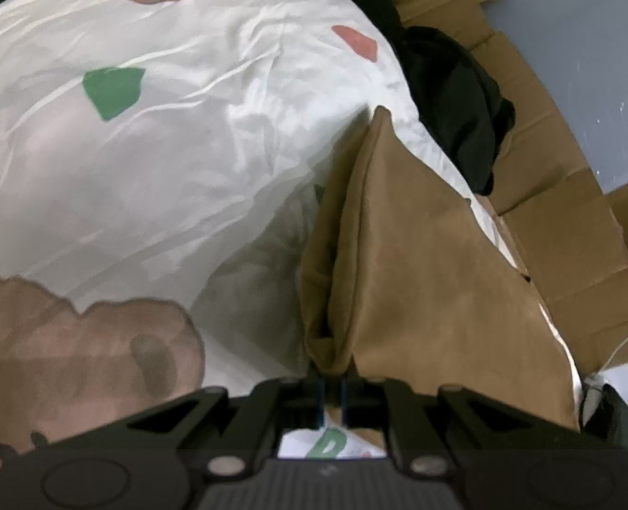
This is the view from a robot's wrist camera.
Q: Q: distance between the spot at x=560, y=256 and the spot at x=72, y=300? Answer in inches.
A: 28.9 inches
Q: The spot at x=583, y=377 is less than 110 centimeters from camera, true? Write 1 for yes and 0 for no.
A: 1
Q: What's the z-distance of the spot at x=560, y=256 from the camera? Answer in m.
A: 0.556 meters
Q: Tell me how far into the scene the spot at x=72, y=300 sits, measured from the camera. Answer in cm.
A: 14.8 centimeters
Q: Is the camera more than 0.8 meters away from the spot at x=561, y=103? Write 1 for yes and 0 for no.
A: 0
